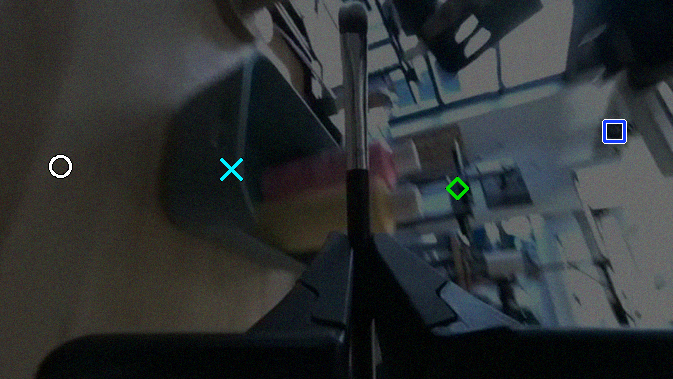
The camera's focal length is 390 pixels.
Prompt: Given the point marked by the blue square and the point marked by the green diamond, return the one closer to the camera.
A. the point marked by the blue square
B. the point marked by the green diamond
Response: B.

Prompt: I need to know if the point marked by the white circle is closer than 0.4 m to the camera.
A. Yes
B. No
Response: A.

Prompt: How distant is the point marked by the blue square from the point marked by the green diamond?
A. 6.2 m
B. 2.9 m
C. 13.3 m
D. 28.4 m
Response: B.

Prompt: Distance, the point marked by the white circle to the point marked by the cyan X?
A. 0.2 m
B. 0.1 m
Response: B.

